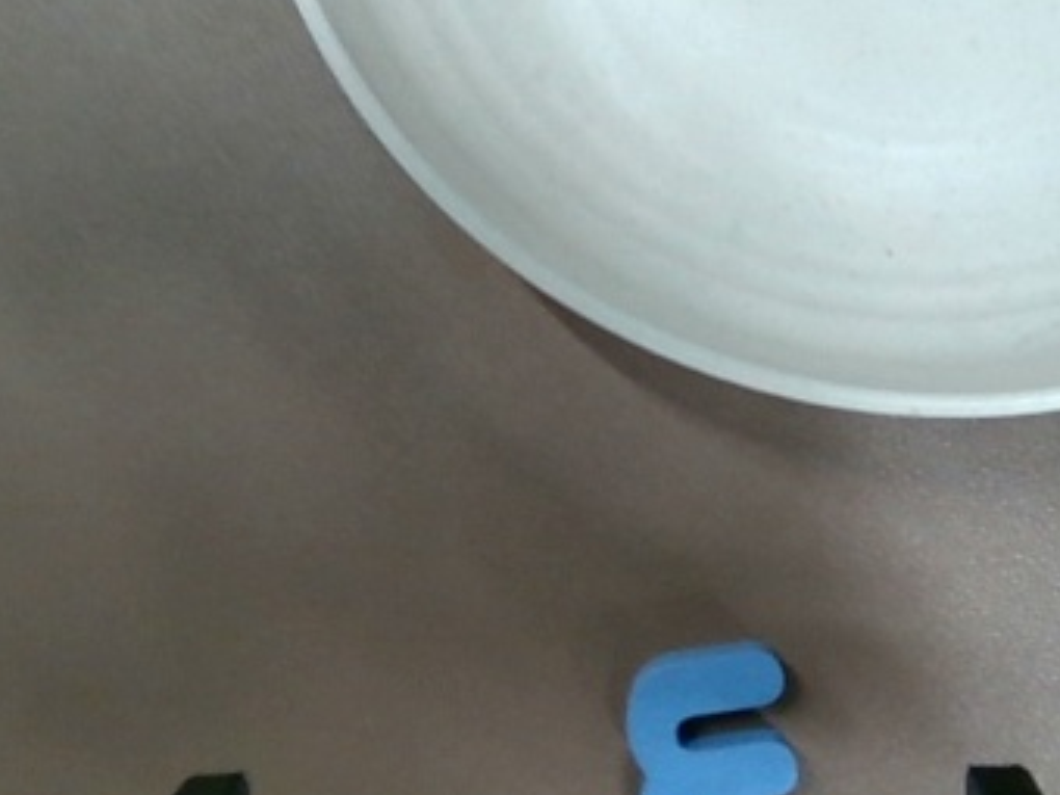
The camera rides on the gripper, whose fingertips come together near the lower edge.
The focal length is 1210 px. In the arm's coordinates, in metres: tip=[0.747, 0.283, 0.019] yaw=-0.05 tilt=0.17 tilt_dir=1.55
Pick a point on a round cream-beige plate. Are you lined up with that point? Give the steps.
Round cream-beige plate: at (936, 4)
Where the gripper would land: (621, 749)
Offset right in the image ~ 0.050 m
Offset up in the image ~ 0.112 m
Image right, in the arm's axes = (cos(yaw), sin(yaw)) = (cos(-0.05), sin(-0.05)) = (0.999, -0.050)
Image up, in the arm's axes = (-sin(yaw), cos(yaw)) = (0.050, 0.999)
Move = offset right * image right + offset up * image up = 0.050 * (0.999, -0.050) + 0.112 * (0.050, 0.999) = (0.056, 0.109) m
New position = tip + move = (0.747, 0.283) + (0.056, 0.109) = (0.803, 0.392) m
Length of the move = sqrt(0.056**2 + 0.109**2) = 0.123 m
Lined up (within 0.02 m)? 0.123 >= 0.02, so no
